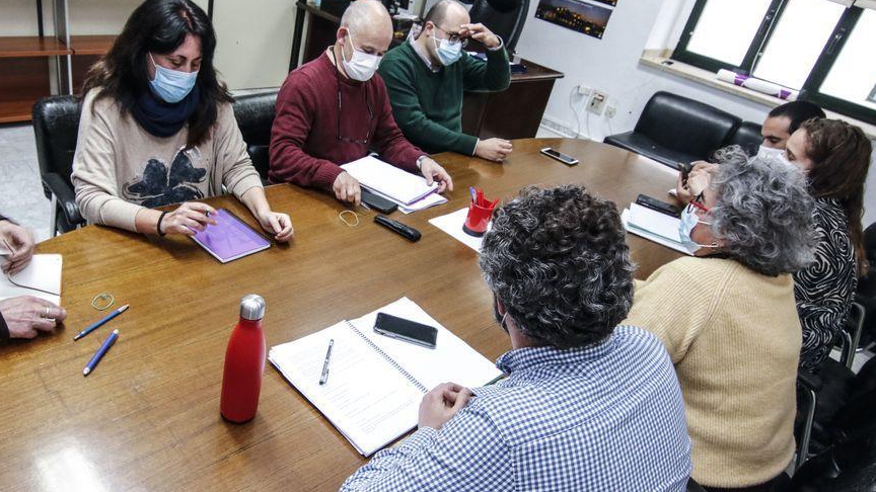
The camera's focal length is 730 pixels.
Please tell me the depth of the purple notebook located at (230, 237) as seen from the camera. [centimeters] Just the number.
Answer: 157.7
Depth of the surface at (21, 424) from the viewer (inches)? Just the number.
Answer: 41.4
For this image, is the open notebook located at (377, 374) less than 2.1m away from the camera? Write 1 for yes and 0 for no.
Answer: 1
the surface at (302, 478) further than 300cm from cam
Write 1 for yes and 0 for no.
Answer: 0
